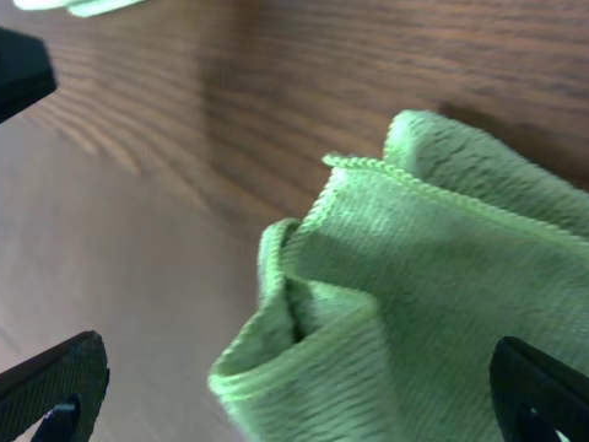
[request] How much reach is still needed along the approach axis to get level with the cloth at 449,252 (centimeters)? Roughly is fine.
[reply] 4cm
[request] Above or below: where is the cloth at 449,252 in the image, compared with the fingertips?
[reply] above
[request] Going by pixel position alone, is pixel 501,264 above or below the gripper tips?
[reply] above
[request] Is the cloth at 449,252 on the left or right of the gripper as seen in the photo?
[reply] right
